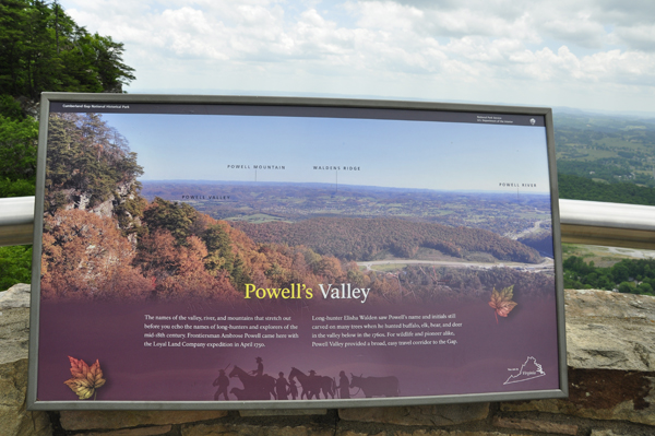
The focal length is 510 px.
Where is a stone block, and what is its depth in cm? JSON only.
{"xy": [418, 414], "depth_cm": 99.8}
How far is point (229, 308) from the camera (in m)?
0.861
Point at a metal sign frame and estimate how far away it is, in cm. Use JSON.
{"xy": [285, 110], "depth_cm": 88.5}
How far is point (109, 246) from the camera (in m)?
0.851
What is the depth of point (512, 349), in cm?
90.7
